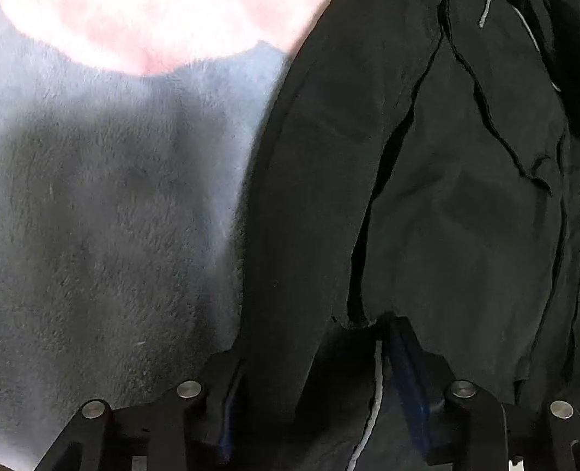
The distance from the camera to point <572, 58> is 19.1 centimetres.
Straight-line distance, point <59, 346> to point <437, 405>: 11.4 centimetres.
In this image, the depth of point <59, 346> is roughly 8.9 centimetres.
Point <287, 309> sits 9.8 centimetres from the camera.
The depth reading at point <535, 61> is 19.7 centimetres.
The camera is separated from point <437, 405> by 6.6 centimetres.
